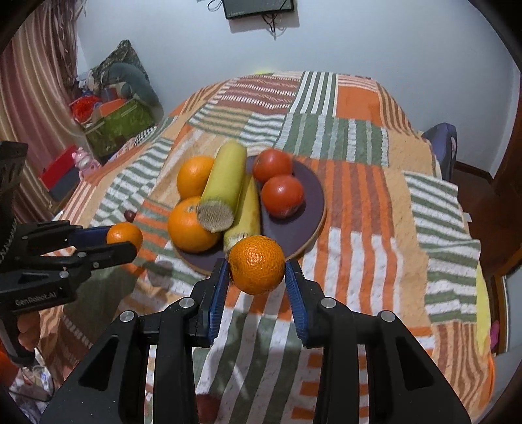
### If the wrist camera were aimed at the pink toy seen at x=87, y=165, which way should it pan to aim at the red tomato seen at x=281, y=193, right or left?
Right.

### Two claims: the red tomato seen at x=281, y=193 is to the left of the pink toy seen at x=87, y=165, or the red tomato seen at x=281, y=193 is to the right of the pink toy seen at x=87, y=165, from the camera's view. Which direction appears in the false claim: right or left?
Left.

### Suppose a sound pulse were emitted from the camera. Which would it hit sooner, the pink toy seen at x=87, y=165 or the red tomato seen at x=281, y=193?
The red tomato.

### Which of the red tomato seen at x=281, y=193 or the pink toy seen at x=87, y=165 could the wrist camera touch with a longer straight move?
The pink toy.

